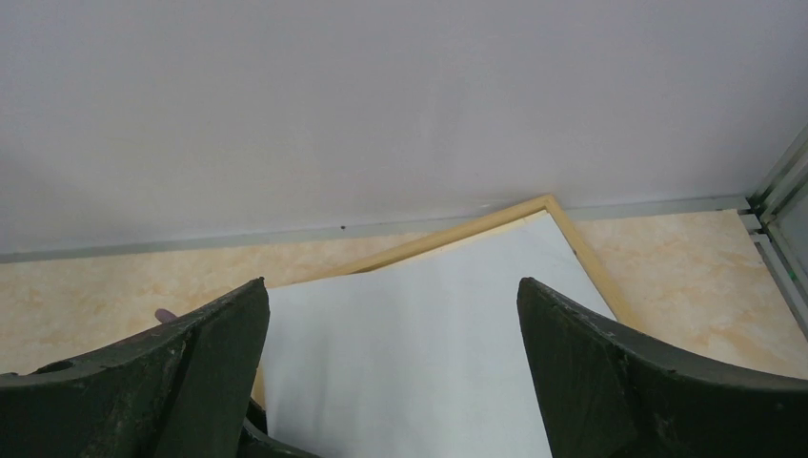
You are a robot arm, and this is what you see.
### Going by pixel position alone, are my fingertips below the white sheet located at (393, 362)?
no

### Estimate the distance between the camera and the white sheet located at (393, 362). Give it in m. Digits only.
0.459

